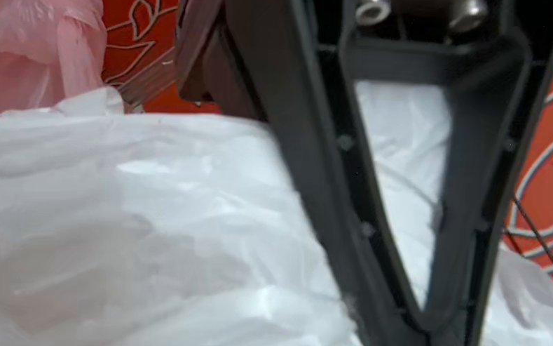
In terms of depth, which comes first from the camera: the surface at column 34, row 223 or the surface at column 501, row 29?
the surface at column 34, row 223
How far away does the surface at column 357, row 164 sit from the point where this was shot, in millimeters?
about 95 millimeters
How far into the scene is the surface at column 367, row 248, counting from the camera, in millimeters?
about 95 millimeters
Say the depth of the surface at column 191, row 243. Give it in millimeters.
about 88 millimeters
camera to the surface at column 357, row 2 distance pls
Give it in millimeters.
about 100 millimeters
